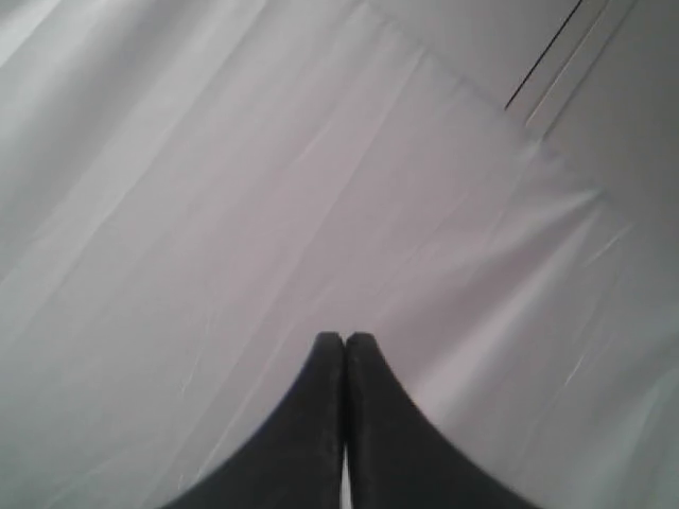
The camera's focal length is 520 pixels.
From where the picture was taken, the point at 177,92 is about 75 cm away.
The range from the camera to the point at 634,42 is 85 cm.
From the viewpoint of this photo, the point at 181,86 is 75 cm away.
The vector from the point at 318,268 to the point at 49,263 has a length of 36 cm.
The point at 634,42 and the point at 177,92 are 72 cm apart.
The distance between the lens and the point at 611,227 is 81 cm.
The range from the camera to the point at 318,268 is 75 cm.
